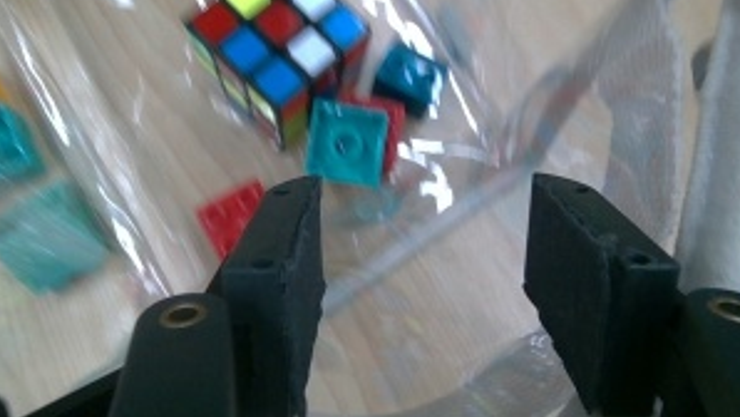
Would a ruler show the teal brick near (348, 145) as wider than 2 centimetres? True or false? Answer: True
What is the distance between the camera and the teal brick near (348, 145)? Answer: 23.7 centimetres
How far are the red brick near (234, 212) and the teal brick near (348, 145) from each other? Answer: 5.9 centimetres
